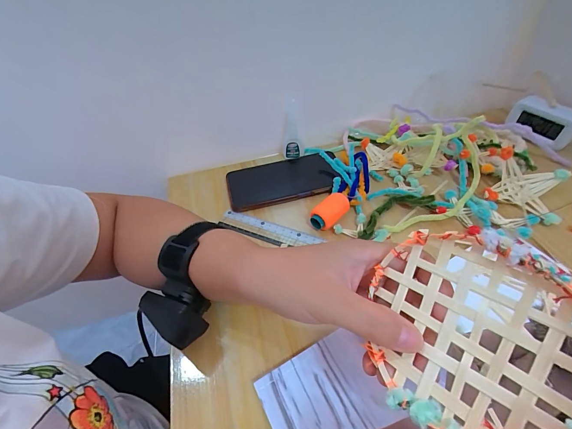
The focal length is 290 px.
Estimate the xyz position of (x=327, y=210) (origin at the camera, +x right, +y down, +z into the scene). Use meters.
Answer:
(0.050, -0.005, 0.349)

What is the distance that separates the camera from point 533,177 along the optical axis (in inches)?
14.69

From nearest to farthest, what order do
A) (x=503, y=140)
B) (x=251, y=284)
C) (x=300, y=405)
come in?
(x=251, y=284), (x=300, y=405), (x=503, y=140)

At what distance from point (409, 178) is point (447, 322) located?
0.895 feet

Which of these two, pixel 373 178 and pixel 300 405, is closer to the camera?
pixel 300 405

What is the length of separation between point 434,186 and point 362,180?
104 mm

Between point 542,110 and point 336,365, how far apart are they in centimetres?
46.4

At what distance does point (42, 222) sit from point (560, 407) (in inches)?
13.28

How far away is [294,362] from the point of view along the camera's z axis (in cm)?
25.1

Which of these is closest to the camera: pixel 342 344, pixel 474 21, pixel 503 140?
pixel 342 344

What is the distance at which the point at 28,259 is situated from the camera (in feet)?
0.692

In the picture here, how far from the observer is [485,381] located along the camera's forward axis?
14.2cm

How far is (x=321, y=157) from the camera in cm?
42.0

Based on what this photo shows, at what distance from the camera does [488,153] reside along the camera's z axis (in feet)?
1.337

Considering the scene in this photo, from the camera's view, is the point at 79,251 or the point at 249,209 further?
the point at 249,209

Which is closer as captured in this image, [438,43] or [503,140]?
[438,43]

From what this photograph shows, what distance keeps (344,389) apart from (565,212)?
0.342m

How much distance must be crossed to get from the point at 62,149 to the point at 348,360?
0.522m

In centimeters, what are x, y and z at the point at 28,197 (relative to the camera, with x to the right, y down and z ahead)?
(-20.6, -1.3, 23.0)

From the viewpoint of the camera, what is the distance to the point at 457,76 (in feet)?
1.335

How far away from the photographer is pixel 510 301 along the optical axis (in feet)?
0.478

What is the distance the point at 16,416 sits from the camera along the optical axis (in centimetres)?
15.3

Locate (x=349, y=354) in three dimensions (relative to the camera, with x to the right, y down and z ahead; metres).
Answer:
(0.057, 0.126, 0.258)
